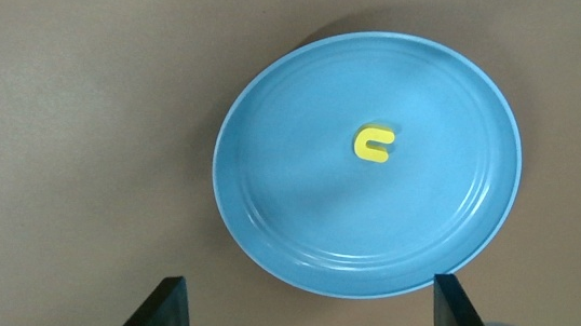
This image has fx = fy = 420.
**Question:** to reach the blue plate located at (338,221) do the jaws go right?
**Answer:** Yep.

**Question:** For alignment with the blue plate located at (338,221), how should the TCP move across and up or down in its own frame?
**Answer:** 1.1 cm to the right / 2.4 cm down.

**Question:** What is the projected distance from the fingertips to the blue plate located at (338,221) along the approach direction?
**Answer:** 13.8 cm.

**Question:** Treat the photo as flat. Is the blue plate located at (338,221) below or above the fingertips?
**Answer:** Above.

